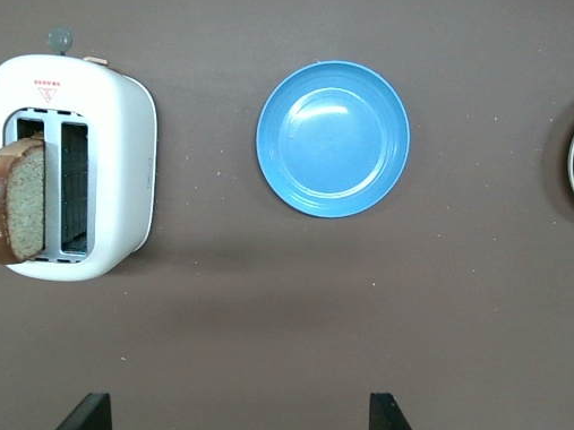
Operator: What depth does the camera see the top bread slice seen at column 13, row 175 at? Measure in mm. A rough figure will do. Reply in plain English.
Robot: It's 365 mm away.
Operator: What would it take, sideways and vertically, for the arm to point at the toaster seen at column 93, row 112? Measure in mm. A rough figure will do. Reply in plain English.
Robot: 158 mm to the left and 158 mm up to line up with the toaster.
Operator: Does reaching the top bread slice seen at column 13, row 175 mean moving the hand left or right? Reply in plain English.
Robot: I'd say left.
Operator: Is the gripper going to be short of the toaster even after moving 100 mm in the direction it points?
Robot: Yes.
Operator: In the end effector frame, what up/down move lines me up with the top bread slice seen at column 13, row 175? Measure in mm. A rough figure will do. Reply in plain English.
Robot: Go 95 mm up.
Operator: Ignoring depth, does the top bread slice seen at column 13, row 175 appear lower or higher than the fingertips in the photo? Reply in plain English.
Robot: In the photo, the top bread slice seen at column 13, row 175 appears higher than the fingertips.
